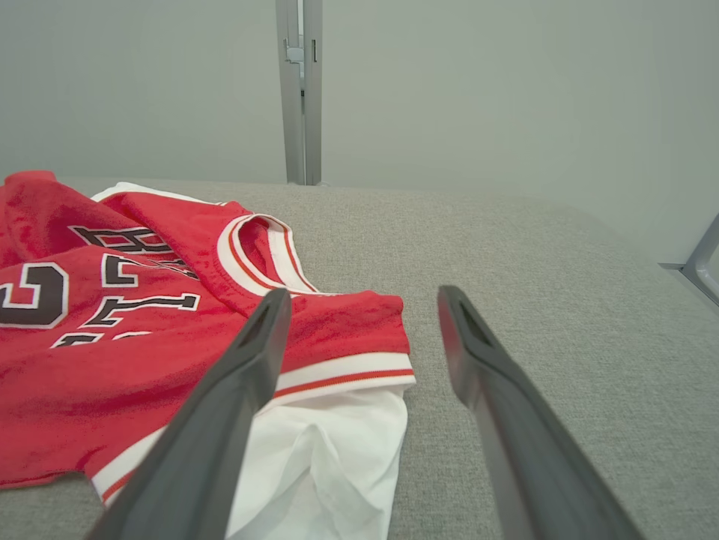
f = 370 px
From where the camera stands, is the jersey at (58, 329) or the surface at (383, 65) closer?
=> From the camera's viewpoint, the closer of the jersey at (58, 329) and the surface at (383, 65) is the jersey at (58, 329).
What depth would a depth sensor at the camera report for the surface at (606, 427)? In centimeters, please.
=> The distance from the camera to the surface at (606, 427) is 21.1 cm.
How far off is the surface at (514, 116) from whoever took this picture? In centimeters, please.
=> The surface at (514, 116) is at a depth of 73.0 cm.
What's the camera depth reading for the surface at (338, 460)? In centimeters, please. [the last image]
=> Measured from the camera, the surface at (338, 460) is 15.4 cm away.
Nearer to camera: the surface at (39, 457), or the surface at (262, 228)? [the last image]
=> Checking the surface at (39, 457) against the surface at (262, 228), the one with less depth is the surface at (39, 457).
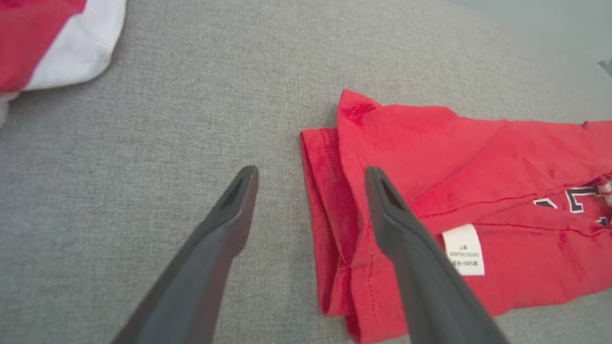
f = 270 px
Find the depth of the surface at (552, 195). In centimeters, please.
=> The surface at (552, 195) sits 22.3 cm from the camera.
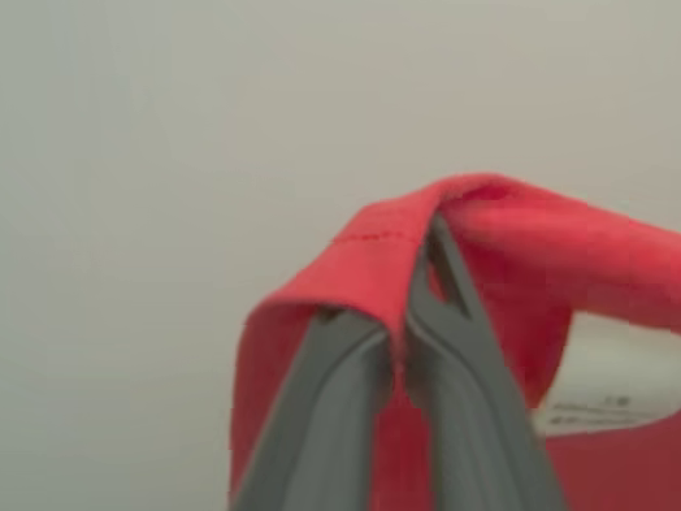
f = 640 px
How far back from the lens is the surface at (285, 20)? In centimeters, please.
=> The range from the camera to the surface at (285, 20) is 33.2 cm.
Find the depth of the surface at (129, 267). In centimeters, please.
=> In camera coordinates, the surface at (129, 267) has a depth of 36.8 cm.
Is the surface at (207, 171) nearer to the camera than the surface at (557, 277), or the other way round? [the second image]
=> In the comparison between the surface at (557, 277) and the surface at (207, 171), the closer to the camera is the surface at (207, 171).
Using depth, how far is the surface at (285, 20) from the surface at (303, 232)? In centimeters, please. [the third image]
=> The straight-line distance between the surface at (285, 20) and the surface at (303, 232) is 12.1 cm.
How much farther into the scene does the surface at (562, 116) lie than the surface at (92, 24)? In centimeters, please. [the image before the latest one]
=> The offset in depth of the surface at (562, 116) relative to the surface at (92, 24) is 15.6 cm.
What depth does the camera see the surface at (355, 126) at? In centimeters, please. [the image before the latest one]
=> The camera's distance to the surface at (355, 126) comes out to 18.0 cm.
